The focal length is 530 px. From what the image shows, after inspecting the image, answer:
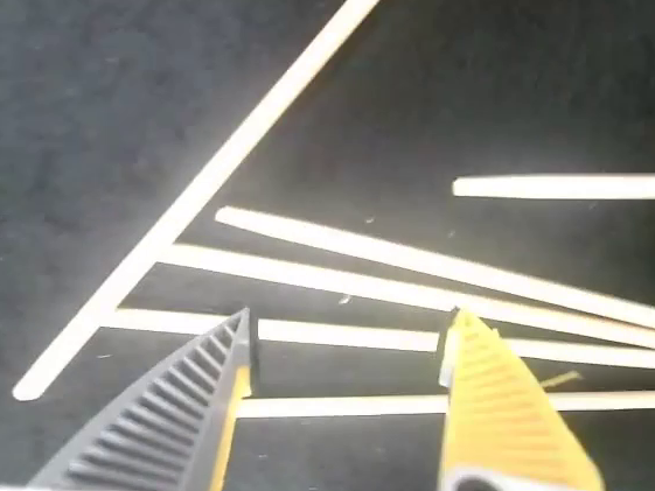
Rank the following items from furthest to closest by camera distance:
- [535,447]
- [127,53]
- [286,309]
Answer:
[286,309] > [127,53] > [535,447]

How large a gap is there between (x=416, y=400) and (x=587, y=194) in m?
0.081

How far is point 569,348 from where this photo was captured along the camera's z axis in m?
0.167

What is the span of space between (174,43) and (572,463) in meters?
0.127

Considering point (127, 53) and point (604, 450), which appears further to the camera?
point (604, 450)

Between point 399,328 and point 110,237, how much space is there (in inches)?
3.57

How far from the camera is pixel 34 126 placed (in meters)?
0.143

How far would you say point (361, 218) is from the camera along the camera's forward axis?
0.502ft

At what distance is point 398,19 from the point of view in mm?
138

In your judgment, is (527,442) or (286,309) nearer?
(527,442)

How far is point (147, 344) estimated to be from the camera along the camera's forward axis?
0.541ft

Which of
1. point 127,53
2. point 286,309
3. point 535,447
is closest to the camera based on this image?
point 535,447

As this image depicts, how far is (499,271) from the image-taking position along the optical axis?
0.158m

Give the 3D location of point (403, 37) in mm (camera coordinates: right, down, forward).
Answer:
(20, -54, 140)

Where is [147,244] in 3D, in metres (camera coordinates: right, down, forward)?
(-0.052, 0.000, 0.153)

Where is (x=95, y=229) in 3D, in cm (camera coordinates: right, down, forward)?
(-6.7, -0.5, 15.2)

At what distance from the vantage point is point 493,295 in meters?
0.161

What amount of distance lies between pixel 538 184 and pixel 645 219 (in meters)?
0.033

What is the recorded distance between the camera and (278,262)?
0.513 ft

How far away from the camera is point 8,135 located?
0.143 metres

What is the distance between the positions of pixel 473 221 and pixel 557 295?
35 millimetres

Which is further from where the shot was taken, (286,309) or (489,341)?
(286,309)

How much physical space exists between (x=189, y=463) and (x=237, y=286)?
81mm
